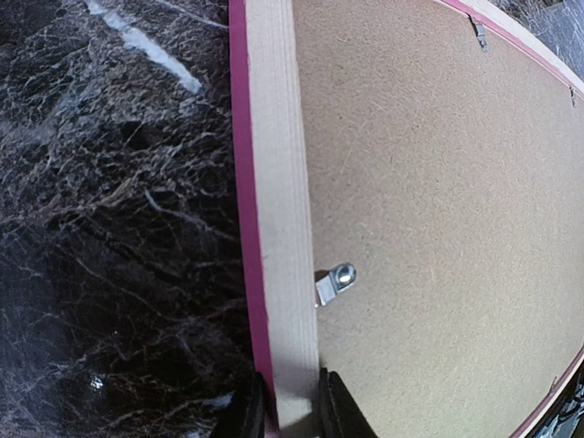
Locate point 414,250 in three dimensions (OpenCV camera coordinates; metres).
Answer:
(0.047, 0.011, 0.107)

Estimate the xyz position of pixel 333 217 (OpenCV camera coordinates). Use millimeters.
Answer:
(15, -1, 94)

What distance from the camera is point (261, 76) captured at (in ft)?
0.26

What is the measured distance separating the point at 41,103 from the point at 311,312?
0.10 meters

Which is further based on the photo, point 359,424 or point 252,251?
point 252,251

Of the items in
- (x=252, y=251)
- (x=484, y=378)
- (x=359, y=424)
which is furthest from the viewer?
(x=484, y=378)

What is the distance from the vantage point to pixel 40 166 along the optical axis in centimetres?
6.9

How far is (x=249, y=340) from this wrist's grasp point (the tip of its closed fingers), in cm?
2.1

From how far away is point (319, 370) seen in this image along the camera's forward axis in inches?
3.68

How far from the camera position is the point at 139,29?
0.08 m

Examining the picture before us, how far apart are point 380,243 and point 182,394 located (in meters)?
0.08

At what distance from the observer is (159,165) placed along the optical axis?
83 mm

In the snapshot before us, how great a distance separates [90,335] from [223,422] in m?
0.05

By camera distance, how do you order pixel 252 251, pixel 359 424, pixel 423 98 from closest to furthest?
pixel 359 424 < pixel 252 251 < pixel 423 98

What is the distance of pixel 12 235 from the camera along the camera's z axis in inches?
2.60

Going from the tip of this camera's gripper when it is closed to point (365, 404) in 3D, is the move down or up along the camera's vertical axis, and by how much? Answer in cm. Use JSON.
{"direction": "down", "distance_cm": 1.8}

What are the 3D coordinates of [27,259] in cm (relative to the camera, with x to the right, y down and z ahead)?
(-7.4, 1.1, 6.8)

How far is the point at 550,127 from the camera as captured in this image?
0.15 m

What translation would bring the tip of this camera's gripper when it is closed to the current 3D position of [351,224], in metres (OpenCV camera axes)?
(0.019, -0.053, 0.004)

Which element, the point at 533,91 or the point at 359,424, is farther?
the point at 533,91

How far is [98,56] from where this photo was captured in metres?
0.07

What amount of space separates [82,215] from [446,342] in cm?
14.6

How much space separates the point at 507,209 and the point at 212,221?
14.0cm

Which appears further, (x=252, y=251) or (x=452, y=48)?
(x=452, y=48)

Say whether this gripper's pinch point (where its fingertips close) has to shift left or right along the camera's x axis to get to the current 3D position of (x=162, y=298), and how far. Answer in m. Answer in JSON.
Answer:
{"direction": "left", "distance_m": 0.038}

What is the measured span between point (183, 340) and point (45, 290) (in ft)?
0.15

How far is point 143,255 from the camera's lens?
8.2cm
